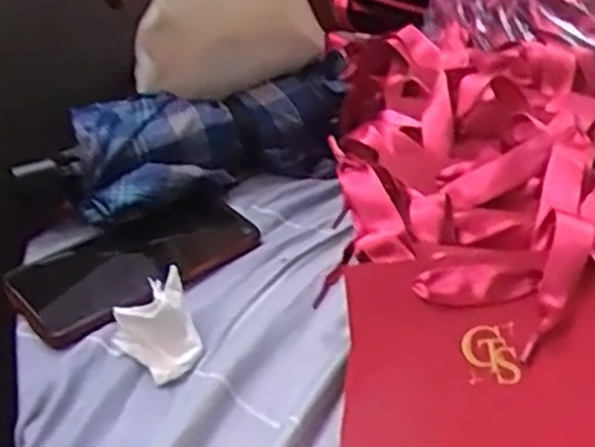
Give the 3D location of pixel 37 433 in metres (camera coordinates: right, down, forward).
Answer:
(-0.142, 0.115, 0.426)

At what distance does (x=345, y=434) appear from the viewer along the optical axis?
16.24 inches

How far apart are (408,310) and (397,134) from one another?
13.7 cm

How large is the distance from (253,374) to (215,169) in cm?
18.1

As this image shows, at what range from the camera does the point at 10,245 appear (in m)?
0.627

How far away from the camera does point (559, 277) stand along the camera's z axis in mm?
405

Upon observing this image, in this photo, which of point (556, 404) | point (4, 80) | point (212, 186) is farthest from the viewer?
point (4, 80)

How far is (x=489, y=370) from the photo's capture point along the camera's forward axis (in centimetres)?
40.5

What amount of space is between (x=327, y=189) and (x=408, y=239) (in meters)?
0.185

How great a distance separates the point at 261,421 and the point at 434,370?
0.098 meters

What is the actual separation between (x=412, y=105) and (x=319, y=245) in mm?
119

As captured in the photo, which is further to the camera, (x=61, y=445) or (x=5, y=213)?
(x=5, y=213)

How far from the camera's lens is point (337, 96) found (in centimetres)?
61.2

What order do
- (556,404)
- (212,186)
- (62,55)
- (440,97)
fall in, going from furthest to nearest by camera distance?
(62,55), (212,186), (440,97), (556,404)

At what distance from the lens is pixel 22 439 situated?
0.424m

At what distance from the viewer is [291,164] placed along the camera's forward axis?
2.037 ft

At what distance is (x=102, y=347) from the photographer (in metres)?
0.469

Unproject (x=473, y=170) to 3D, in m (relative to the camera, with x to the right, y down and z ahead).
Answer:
(0.108, -0.032, 0.484)

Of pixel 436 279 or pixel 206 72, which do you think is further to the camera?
pixel 206 72

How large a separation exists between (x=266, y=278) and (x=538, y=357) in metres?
0.193

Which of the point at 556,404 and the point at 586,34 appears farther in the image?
the point at 586,34

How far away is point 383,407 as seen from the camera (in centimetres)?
41.3

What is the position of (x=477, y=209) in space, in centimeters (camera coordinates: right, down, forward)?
(10.7, -0.8, 46.9)
